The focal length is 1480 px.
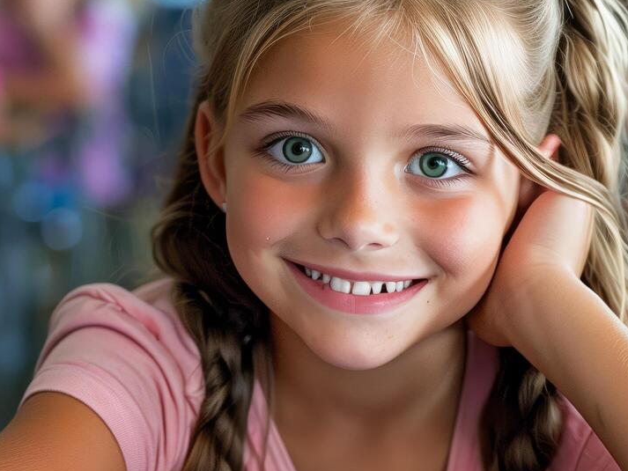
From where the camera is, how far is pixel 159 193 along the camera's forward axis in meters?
1.28

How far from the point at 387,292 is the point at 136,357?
18cm

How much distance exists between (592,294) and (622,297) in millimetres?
128

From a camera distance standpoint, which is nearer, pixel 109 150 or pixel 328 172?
pixel 328 172

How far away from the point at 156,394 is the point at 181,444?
0.05 meters

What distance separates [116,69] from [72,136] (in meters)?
1.21

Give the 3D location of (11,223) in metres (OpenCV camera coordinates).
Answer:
(-0.86, -0.04, 4.20)

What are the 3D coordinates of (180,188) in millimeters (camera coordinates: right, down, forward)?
(-102, -36, 1131)

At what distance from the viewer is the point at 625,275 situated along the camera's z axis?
110 centimetres

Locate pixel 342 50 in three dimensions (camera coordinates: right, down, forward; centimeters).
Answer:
(2, -12, 95)

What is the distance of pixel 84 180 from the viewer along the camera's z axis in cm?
524

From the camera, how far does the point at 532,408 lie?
3.38 ft

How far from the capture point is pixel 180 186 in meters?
1.13

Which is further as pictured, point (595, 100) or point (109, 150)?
point (109, 150)

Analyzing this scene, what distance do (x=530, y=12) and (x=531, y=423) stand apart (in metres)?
0.28

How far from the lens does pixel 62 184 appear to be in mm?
5052

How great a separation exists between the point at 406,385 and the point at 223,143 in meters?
0.22

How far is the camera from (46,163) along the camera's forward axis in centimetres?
507

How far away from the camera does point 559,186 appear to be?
1.00 metres

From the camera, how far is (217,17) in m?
1.07
